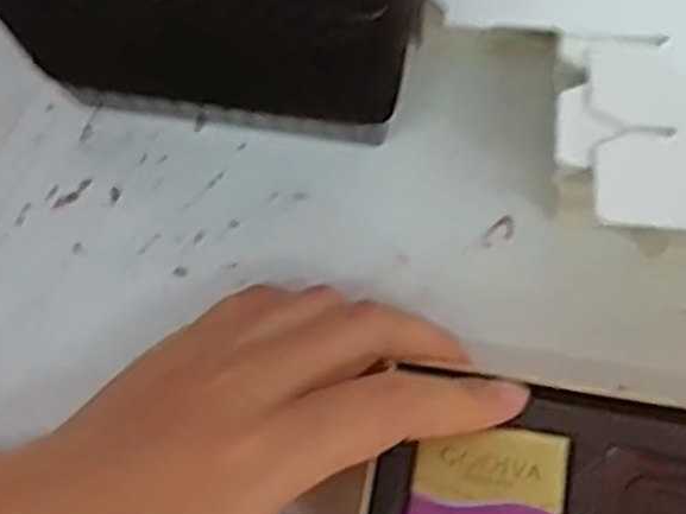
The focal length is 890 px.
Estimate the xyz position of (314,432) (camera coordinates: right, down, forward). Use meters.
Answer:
(-0.007, 0.041, 0.214)

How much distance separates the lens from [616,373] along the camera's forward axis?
0.271 metres

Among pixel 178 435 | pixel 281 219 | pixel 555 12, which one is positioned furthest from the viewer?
pixel 281 219

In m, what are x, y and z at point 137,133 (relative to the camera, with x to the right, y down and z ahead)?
(-0.069, -0.042, 0.299)

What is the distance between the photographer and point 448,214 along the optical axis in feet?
0.940

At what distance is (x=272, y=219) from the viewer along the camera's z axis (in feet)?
0.951

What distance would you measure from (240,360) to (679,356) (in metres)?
0.136

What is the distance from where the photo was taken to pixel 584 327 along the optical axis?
276 millimetres

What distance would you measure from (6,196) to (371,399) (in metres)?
0.153

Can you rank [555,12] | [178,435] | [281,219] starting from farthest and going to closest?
1. [281,219]
2. [555,12]
3. [178,435]

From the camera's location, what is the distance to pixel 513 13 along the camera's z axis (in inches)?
10.36

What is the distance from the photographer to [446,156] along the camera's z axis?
11.48 inches

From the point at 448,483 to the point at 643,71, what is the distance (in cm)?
13.0

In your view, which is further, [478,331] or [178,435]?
[478,331]

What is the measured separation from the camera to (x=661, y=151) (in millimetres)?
249

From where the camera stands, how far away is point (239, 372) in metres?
0.226

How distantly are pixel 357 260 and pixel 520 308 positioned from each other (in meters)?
0.053

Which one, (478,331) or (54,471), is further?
(478,331)

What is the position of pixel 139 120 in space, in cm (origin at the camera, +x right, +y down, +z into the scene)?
(-6.9, -4.7, 30.0)

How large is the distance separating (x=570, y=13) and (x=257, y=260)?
0.124 meters

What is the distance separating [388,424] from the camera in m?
0.216

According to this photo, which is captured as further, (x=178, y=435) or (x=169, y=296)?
(x=169, y=296)

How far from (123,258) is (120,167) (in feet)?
0.102
